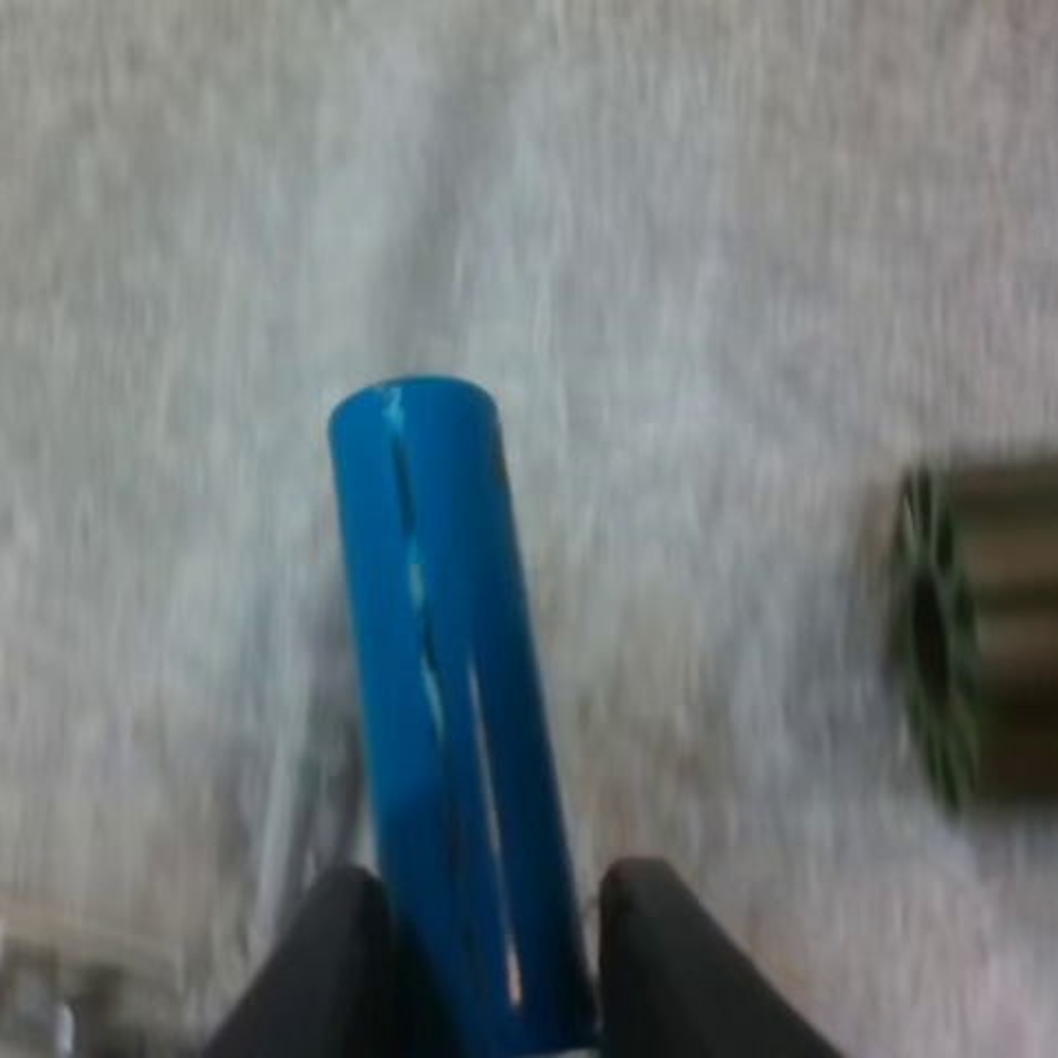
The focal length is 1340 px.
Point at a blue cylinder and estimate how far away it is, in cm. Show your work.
Pixel: (463, 787)
Edges: (364, 734), (541, 705)
Size in pixels = √((541 - 364)² + (734 - 705)²) = 179 px
Real size ≈ 1.5 cm
Distance = focal length × real size / size in pixels = 1340 × 1.5 / 179 = 11.2 cm
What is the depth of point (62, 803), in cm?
17.3
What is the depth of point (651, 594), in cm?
16.6
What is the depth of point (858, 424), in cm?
16.6
